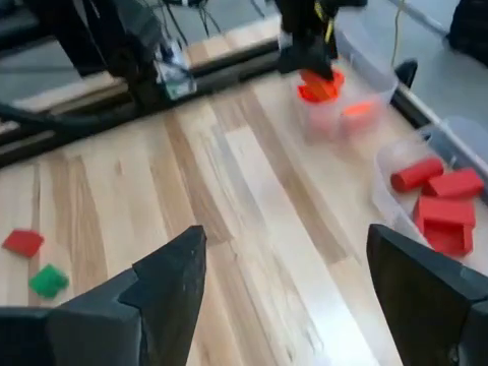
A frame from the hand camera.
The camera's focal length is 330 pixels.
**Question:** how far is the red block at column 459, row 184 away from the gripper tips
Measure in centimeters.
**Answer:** 38.4cm

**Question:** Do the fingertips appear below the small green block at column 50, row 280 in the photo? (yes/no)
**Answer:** no

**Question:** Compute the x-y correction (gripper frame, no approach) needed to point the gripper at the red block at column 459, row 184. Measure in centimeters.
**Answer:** right by 24.4cm; down by 8.5cm

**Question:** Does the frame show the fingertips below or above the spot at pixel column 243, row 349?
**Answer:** above

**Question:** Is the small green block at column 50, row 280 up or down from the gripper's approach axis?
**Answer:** down

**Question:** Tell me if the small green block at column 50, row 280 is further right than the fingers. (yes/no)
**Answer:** no

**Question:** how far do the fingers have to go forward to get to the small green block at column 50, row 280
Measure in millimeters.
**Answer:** 243mm

